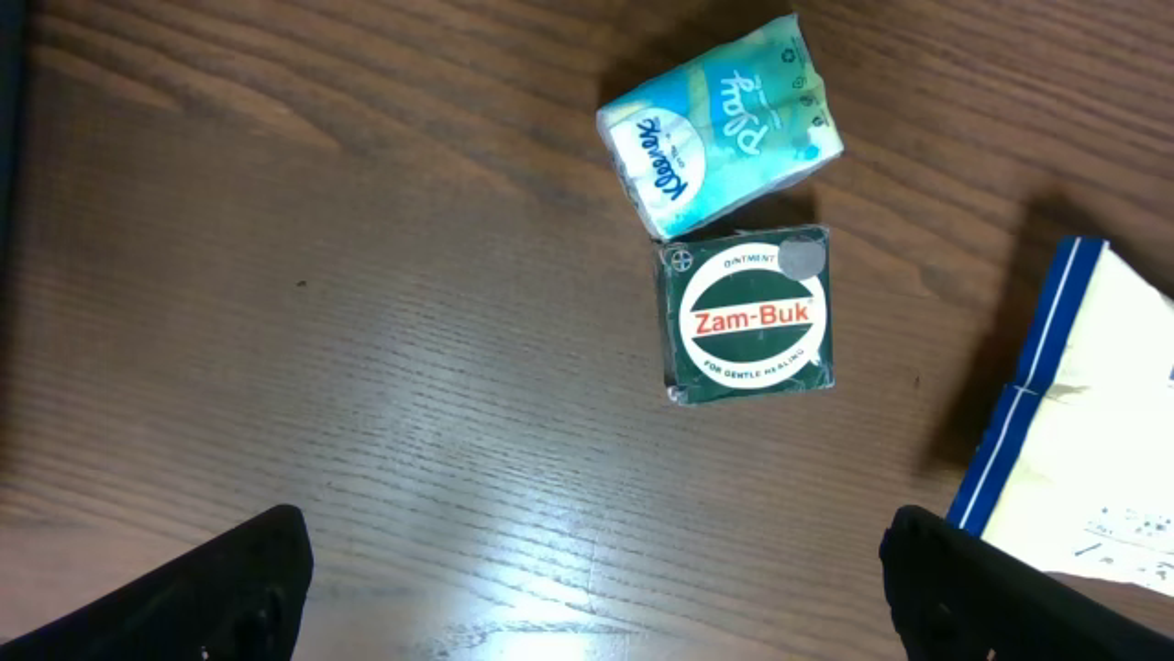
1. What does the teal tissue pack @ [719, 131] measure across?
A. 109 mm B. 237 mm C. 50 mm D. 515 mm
C
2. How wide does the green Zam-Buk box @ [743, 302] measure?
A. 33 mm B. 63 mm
B
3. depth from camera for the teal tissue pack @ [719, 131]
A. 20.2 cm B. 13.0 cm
A
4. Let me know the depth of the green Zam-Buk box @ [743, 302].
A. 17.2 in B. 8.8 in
B
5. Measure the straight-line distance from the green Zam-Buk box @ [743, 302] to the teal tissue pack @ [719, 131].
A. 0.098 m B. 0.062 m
B
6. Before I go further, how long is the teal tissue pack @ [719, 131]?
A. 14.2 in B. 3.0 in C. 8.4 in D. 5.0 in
B
